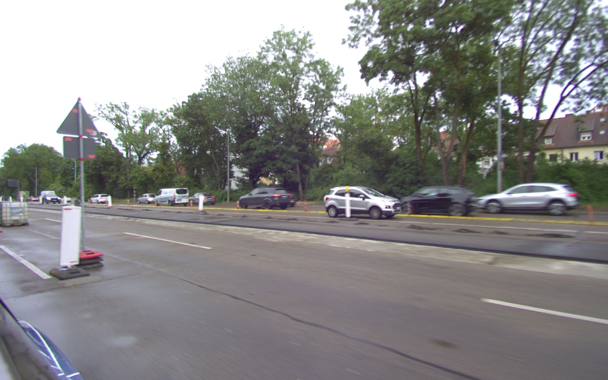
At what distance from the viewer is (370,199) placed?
16.0 metres

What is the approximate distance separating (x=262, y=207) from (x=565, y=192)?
18751mm

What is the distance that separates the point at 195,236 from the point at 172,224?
20.3ft

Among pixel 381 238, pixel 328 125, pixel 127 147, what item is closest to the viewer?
pixel 381 238

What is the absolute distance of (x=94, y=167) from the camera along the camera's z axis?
2246 inches

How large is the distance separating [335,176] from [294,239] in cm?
1999

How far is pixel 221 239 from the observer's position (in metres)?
10.2

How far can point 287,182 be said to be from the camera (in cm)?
3518

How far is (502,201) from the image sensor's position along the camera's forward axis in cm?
1737

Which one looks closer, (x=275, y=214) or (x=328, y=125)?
(x=275, y=214)

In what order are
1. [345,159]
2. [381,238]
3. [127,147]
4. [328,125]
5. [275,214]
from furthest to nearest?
[127,147] > [345,159] > [328,125] > [275,214] > [381,238]

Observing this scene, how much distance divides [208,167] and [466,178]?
33.0 metres

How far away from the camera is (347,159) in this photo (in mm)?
38080

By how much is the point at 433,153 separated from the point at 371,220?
1620cm

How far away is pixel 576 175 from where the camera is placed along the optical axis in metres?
19.3

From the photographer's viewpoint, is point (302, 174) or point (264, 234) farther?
point (302, 174)

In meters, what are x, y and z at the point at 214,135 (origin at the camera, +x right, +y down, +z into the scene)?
(-12.41, -7.38, 44.37)

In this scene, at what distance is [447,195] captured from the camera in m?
16.5

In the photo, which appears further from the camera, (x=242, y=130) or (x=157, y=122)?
(x=157, y=122)

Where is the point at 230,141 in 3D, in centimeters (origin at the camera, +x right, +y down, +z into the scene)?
(-1014, -648, 4409)

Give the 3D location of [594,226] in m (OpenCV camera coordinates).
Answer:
(10.79, 1.30, 11.99)

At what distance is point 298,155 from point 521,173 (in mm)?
19213

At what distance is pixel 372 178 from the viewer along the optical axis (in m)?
31.3
